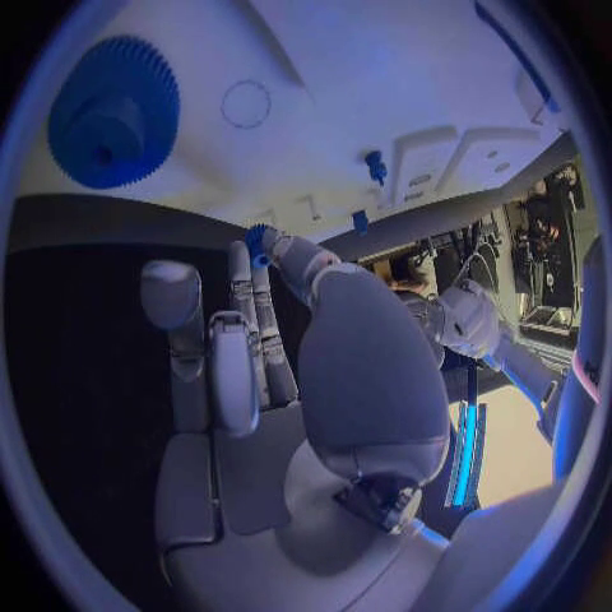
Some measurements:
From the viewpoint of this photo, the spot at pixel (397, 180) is 0.140 m away.
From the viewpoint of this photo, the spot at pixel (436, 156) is 0.099 m away.
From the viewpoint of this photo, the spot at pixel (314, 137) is 0.088 m away.
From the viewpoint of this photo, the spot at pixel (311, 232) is 0.255 m away.
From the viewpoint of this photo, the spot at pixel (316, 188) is 0.145 m away.
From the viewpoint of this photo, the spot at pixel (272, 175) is 0.115 m away.
